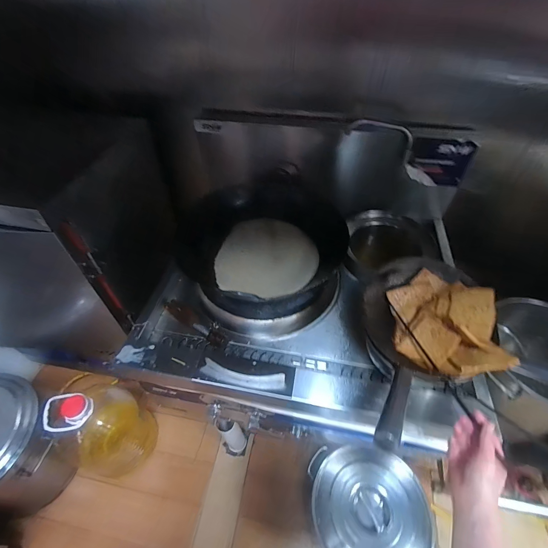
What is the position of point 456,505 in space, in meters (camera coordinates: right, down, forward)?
(0.270, 0.342, 0.450)

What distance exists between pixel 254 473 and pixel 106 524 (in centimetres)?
61.1

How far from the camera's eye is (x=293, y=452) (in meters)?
1.356

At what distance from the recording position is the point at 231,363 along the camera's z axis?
842 mm

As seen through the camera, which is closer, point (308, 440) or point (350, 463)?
point (350, 463)

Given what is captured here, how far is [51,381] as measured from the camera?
1684 mm

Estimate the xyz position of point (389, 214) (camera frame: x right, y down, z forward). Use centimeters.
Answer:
(40.9, -21.1, 107.2)

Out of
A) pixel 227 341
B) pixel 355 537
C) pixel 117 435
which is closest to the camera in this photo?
pixel 227 341

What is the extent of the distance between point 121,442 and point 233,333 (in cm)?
91.8

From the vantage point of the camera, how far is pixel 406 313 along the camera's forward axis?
0.761 metres

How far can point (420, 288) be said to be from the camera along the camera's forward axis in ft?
2.510

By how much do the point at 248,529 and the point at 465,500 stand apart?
1.103m

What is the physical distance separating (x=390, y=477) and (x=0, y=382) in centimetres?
143.3

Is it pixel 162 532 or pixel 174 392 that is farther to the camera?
pixel 162 532

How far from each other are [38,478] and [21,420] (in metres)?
0.548

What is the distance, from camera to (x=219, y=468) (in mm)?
1333

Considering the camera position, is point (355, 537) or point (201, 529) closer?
point (355, 537)

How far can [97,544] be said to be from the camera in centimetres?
117.6

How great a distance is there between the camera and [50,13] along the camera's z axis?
35.43 inches

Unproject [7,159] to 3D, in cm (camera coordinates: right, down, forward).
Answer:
(-93.4, -40.1, 106.8)

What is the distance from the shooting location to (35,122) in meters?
1.074

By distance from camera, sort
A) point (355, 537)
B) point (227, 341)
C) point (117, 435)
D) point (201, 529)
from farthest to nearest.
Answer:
point (117, 435) → point (201, 529) → point (355, 537) → point (227, 341)

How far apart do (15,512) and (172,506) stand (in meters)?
0.695
